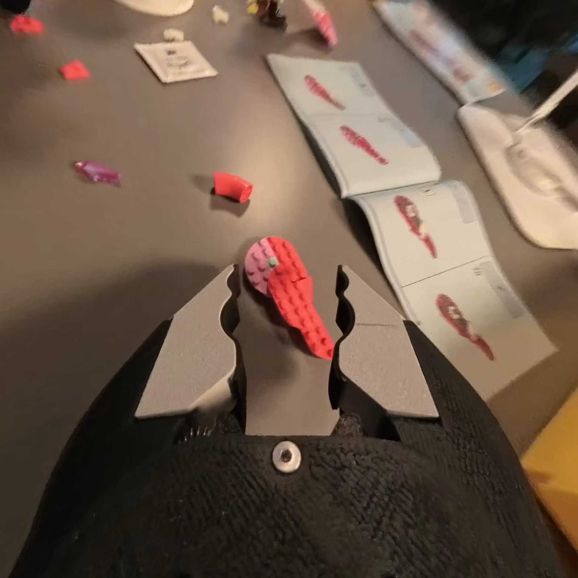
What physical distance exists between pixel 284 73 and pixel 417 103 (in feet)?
0.587

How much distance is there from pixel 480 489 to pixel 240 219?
7.04 inches

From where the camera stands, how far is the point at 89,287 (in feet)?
0.462

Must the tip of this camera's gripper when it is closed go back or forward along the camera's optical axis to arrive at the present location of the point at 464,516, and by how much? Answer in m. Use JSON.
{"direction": "back", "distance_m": 0.111}

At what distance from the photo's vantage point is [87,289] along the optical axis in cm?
14.0

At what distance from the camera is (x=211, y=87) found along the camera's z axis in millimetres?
228

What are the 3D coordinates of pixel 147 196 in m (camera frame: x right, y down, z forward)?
(-0.100, -0.065, 0.171)

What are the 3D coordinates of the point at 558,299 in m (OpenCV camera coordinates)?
(0.262, 0.011, 0.236)

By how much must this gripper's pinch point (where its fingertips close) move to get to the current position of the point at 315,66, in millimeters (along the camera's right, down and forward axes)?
(31, -245, 128)

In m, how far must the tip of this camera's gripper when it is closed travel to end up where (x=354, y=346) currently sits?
0.083

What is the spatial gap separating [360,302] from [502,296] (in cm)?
20.1

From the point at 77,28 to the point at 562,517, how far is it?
0.498 meters

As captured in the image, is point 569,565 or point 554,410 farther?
point 554,410

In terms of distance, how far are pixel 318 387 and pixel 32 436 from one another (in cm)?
14.3

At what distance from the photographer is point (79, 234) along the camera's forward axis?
0.492 feet

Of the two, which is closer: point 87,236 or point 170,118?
point 87,236

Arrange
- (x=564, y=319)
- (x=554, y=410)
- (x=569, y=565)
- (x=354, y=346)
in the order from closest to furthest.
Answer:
(x=354, y=346)
(x=569, y=565)
(x=554, y=410)
(x=564, y=319)

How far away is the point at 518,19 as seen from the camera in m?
2.414

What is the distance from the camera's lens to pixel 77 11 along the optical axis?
22.1cm

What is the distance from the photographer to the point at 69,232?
0.489ft

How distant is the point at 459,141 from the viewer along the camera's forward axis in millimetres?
304

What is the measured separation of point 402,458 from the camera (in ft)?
0.164

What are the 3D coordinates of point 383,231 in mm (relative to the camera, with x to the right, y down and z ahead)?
(76, -46, 195)

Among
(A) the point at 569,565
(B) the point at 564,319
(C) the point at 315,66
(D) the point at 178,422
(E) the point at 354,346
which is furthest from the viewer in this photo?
(C) the point at 315,66

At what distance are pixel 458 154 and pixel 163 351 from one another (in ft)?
1.216

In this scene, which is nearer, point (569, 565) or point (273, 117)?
point (569, 565)

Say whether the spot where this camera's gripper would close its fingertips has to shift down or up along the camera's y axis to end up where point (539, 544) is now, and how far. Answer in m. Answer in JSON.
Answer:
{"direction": "down", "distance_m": 0.058}
